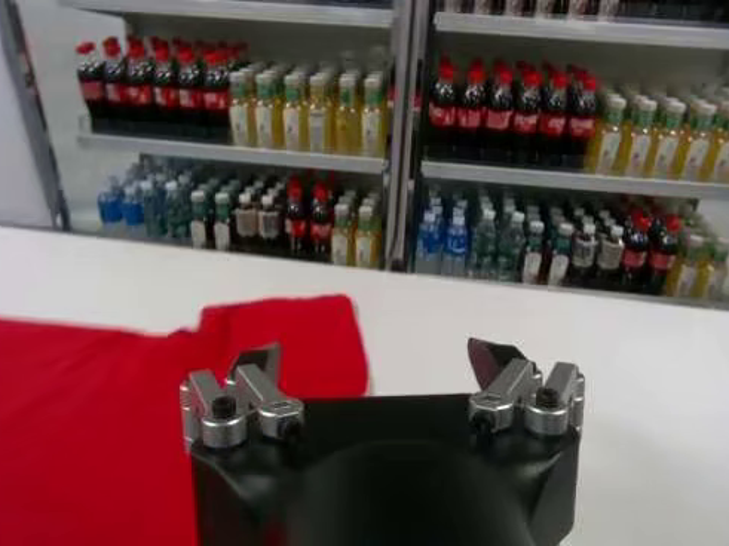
Compute the norm of the vector from the shirt at (x=57, y=416) to point (x=257, y=333). Report lengths in metres.
Somewhere around 0.164 metres.
Q: distance between point (x=607, y=171) and point (x=688, y=439) (metres)?
Estimated: 1.080 metres.
Please tell me the depth of point (x=607, y=171) as seen from the camera. Report lengths in metres.
It's about 1.279 metres away.
Depth of the shirt at (x=57, y=416) from the viewer (metres)?
0.366 metres, roughly.
